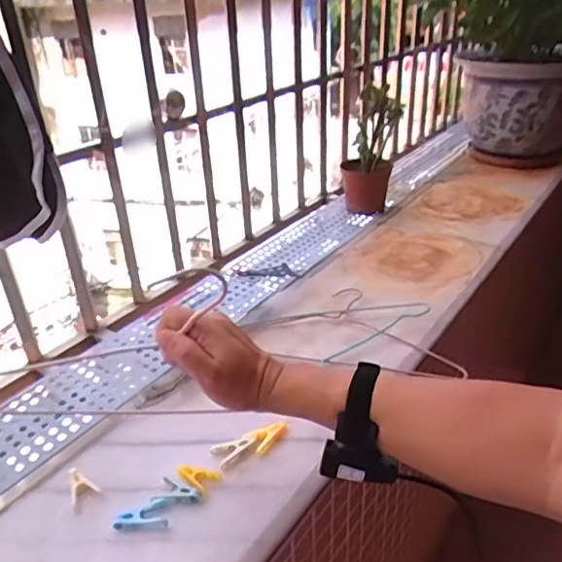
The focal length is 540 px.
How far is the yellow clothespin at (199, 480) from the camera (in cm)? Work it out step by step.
Opposite edges: (176, 468), (206, 490)
Actual size ≈ 4.5 cm
Size in the image = sqrt((206 - 176)^2 + (490 - 468)^2) = 37 px
Depth = focal length * actual size / size in the image = 540 * 4.5 / 37 = 65.7 cm
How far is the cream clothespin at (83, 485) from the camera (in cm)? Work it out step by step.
Opposite edges: (74, 467), (73, 507)
Actual size ≈ 4.7 cm
Size in the image = sqrt((74 - 73)^2 + (507 - 467)^2) = 40 px
Depth = focal length * actual size / size in the image = 540 * 4.7 / 40 = 63.5 cm
